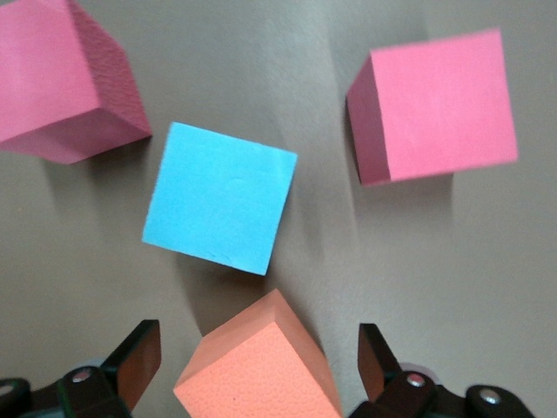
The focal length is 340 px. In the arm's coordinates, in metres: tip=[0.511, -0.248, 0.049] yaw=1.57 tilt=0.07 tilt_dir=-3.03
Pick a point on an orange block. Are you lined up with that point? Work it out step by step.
Orange block: at (261, 371)
Where the gripper would land: (260, 340)
Offset right in the image ≈ 0.001 m
Offset up in the image ≈ -0.013 m
Image right, in the arm's axes = (cos(yaw), sin(yaw)) = (cos(1.57), sin(1.57)) = (0.001, 1.000)
Image up, in the arm's axes = (-sin(yaw), cos(yaw)) = (-1.000, 0.001)
Move = offset right * image right + offset up * image up = 0.001 * (0.001, 1.000) + (-0.013) * (-1.000, 0.001) = (0.013, 0.001) m
Target = tip + move = (0.511, -0.248) + (0.013, 0.001) = (0.524, -0.247) m
Length of the move = sqrt(0.013^2 + 0.001^2) = 0.013 m
Lined up (within 0.02 m)? 0.013 < 0.02, so yes
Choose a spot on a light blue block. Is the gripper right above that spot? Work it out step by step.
Light blue block: at (218, 198)
Where the gripper would land: (260, 340)
Offset right in the image ≈ -0.017 m
Offset up in the image ≈ 0.069 m
Image right, in the arm's axes = (cos(yaw), sin(yaw)) = (cos(1.57), sin(1.57)) = (0.001, 1.000)
Image up, in the arm's axes = (-sin(yaw), cos(yaw)) = (-1.000, 0.001)
Move = offset right * image right + offset up * image up = -0.017 * (0.001, 1.000) + 0.069 * (-1.000, 0.001) = (-0.069, -0.017) m
Target = tip + move = (0.511, -0.248) + (-0.069, -0.017) = (0.442, -0.265) m
Length of the move = sqrt((-0.069)^2 + (-0.017)^2) = 0.071 m
Lined up (within 0.02 m)? 0.071 >= 0.02, so no
